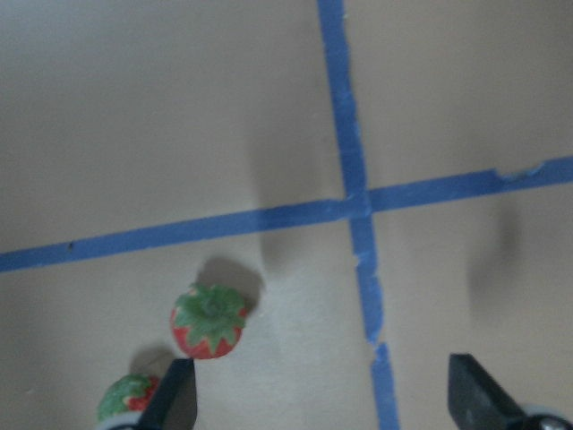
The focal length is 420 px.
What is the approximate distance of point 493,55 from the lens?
0.515 feet

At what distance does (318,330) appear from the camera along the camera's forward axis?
192mm

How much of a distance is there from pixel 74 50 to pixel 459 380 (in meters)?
0.203

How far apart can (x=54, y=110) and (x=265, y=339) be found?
0.475ft

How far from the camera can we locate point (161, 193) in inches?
7.51

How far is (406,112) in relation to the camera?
0.166m

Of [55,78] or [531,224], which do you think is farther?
[55,78]

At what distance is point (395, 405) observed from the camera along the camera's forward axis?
193mm

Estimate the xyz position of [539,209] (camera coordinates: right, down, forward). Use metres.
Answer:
(0.101, -0.003, 0.166)

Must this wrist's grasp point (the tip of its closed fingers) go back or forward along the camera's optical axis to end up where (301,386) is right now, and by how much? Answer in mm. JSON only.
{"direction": "forward", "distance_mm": 39}

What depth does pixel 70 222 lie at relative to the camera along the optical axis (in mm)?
202

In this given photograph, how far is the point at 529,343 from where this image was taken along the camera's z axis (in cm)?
17.7

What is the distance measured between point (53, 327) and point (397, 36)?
216mm

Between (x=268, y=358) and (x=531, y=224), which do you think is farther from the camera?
(x=268, y=358)

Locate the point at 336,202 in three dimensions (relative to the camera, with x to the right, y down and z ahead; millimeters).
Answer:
(21, -6, 178)

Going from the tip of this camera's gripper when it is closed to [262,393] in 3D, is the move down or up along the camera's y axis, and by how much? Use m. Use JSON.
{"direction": "down", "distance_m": 0.029}

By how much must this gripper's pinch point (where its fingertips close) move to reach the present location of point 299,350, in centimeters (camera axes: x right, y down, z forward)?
(-0.7, 0.5, 3.5)

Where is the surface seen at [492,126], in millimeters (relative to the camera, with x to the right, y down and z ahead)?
(80, -35, 162)

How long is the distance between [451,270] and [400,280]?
0.071ft

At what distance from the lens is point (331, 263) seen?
0.604 ft

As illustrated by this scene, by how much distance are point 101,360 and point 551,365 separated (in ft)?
0.701

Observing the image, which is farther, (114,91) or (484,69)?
(114,91)

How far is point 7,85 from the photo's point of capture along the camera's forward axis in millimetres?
193

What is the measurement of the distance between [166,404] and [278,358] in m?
0.089

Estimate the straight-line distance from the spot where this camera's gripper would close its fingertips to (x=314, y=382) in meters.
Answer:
0.043
